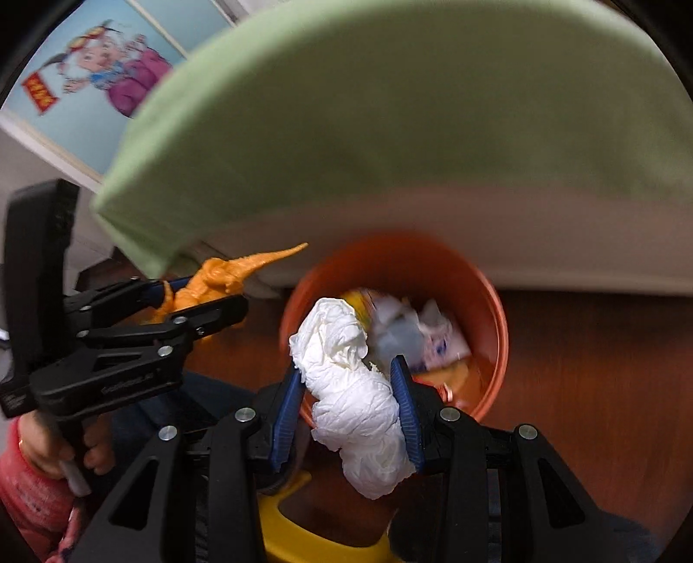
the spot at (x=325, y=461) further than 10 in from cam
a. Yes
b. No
a. Yes
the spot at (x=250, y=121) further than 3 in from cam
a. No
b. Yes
b. Yes
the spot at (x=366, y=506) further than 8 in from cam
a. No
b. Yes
b. Yes
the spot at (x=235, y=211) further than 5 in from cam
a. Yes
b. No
a. Yes
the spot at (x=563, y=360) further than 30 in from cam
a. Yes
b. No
b. No
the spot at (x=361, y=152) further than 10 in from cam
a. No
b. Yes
a. No
